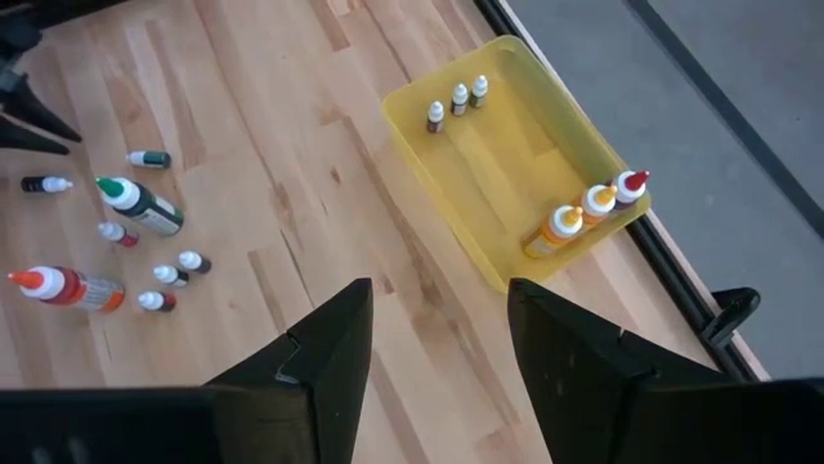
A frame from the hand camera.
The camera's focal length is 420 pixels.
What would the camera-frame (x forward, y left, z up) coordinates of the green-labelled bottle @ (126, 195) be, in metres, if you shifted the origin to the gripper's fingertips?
(0.281, 0.276, 0.050)
